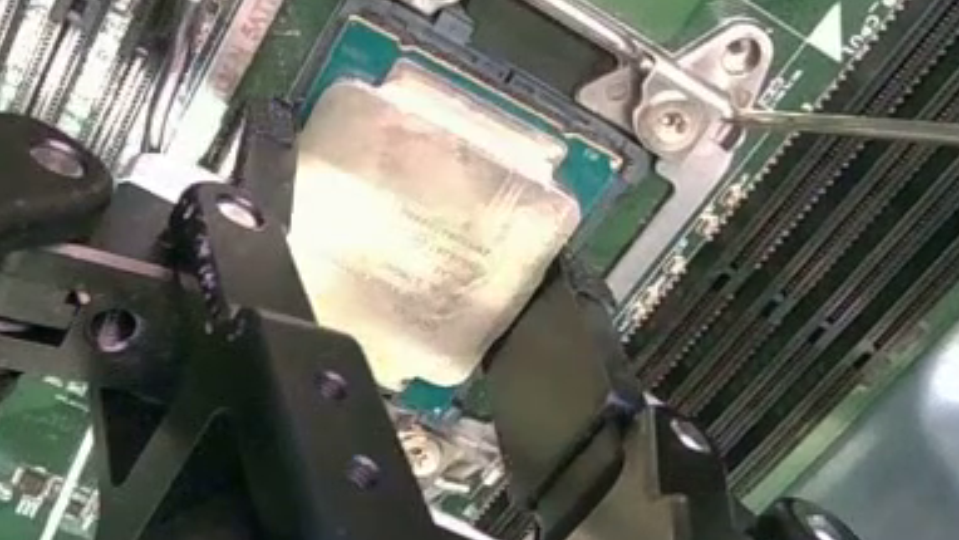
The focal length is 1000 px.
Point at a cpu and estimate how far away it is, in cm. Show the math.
Location: (440, 194)
Opposite edges: (301, 92), (535, 285)
Size in pixels = √((535 − 301)² + (285 − 92)²) = 303 px
Real size ≈ 4.4 cm
Distance from the camera = focal length × real size / size in pixels = 1000 × 4.4 / 303 = 14.5 cm
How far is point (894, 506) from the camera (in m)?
0.17
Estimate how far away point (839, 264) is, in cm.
15.9
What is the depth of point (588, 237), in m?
0.15
